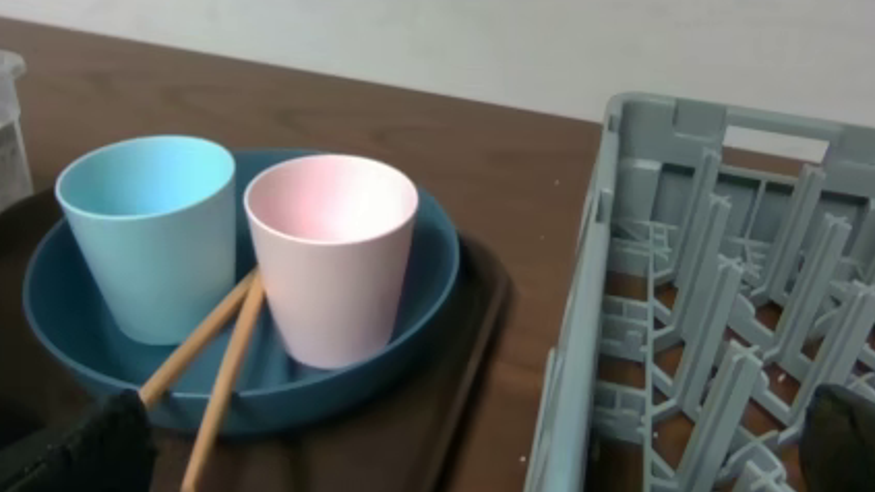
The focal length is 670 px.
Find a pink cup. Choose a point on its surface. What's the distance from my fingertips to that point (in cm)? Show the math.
Where the fingertips would meet: pixel (460, 448), depth ≈ 9.5 cm
Pink cup: pixel (332, 203), depth ≈ 32.6 cm
Ahead = object depth - fingertip depth = 32.6 - 9.5 = 23.1 cm
Right of the fingertips ≈ -6.2 cm
Down from the fingertips ≈ -3.4 cm
Total distance = √(ahead² + right² + down²) = √(23.1² + (-6.2)² + (-3.4)²) = 24.2 cm
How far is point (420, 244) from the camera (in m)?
0.38
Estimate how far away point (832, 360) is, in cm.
29.5
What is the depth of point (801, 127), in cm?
37.7
